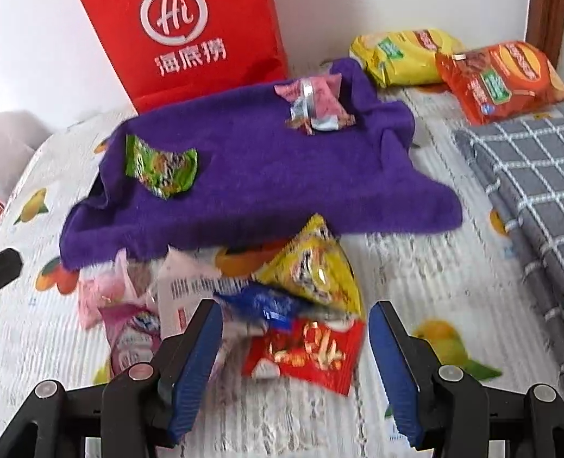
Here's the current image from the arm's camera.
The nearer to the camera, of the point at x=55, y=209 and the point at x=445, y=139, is the point at x=445, y=139.
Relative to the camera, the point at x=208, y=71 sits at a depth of 393mm.
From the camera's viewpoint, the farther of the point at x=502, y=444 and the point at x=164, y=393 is the point at x=502, y=444.
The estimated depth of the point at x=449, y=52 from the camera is 373mm.
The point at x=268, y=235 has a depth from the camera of 280mm.
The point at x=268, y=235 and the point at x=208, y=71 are 253mm apart.
